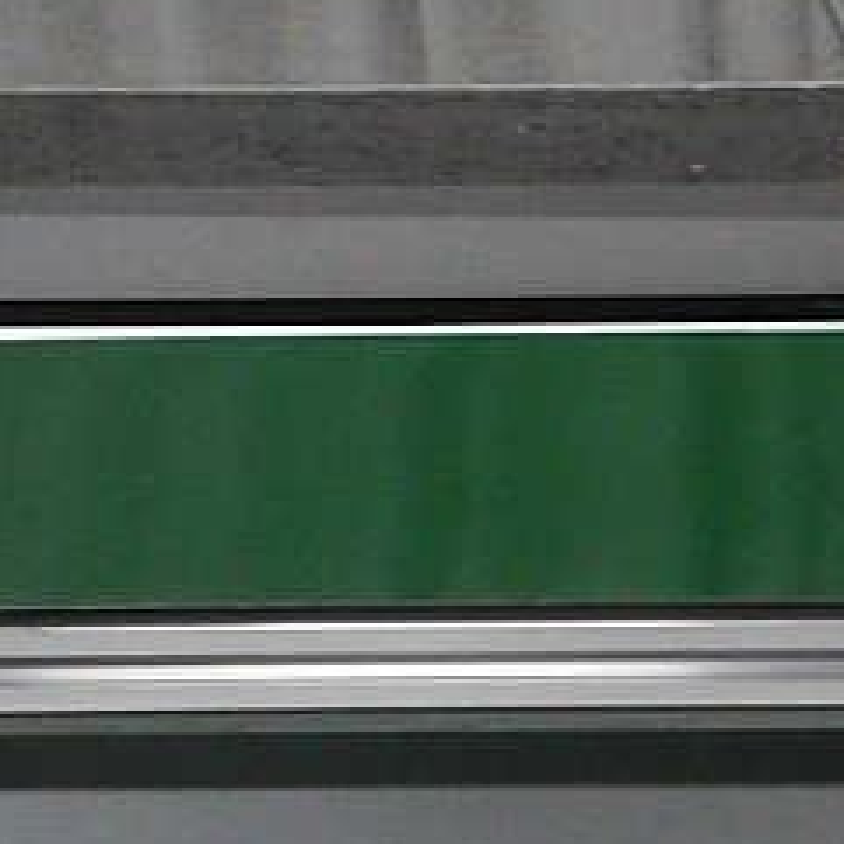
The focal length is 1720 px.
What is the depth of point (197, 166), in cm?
66.0
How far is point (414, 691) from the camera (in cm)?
35.1
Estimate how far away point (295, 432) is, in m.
0.418
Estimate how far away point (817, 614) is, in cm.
34.0
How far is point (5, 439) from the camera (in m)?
0.417
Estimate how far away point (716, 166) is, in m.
0.656
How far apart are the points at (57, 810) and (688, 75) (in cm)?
36.7
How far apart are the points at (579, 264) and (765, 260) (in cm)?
7.4
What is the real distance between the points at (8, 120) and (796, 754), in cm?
41.8
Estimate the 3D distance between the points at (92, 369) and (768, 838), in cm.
21.5
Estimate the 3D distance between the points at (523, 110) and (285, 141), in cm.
9.1
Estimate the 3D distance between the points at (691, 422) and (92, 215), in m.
0.358
